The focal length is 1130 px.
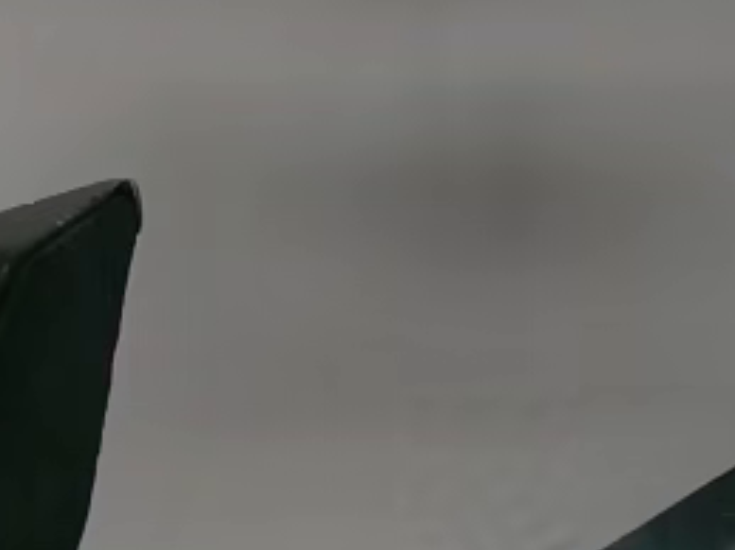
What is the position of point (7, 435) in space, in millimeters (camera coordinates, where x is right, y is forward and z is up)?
(-22, 71, -10)

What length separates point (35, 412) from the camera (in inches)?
3.00

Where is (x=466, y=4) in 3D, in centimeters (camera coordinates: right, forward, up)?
(1.4, 15.8, 3.9)

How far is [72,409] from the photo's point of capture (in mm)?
85

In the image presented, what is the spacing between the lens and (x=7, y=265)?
2.96 inches

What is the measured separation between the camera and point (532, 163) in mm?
162

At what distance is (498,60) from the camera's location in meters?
0.159

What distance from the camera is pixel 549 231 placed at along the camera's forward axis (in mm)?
164

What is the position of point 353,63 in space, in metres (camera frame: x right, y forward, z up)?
(-0.002, 0.157, 0.030)

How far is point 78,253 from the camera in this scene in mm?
86

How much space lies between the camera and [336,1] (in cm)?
15.6

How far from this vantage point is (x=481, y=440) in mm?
168
